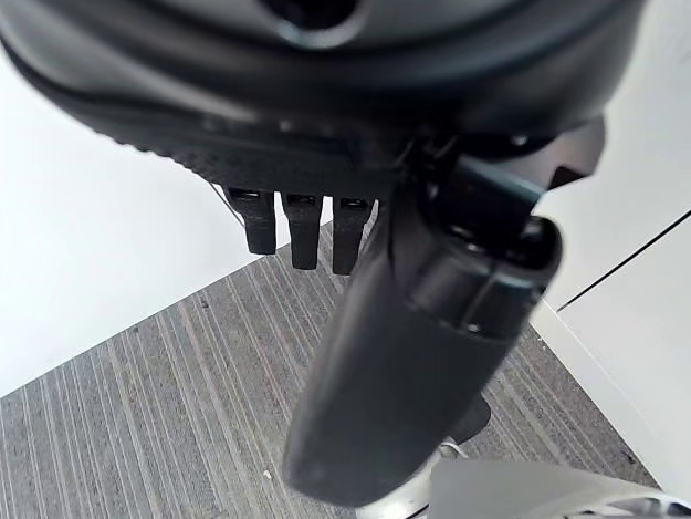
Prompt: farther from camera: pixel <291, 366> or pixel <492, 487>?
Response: pixel <291, 366>

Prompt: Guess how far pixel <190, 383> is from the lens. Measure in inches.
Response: 25.9 inches

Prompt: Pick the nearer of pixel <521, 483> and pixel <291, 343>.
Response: pixel <521, 483>

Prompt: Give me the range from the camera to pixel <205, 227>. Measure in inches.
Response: 25.2 inches

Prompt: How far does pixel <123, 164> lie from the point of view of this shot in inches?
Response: 19.2 inches

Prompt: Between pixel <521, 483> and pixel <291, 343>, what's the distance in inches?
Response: 22.8 inches

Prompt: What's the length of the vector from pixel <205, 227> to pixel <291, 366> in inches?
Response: 12.2 inches

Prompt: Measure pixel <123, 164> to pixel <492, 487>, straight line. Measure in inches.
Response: 22.1 inches

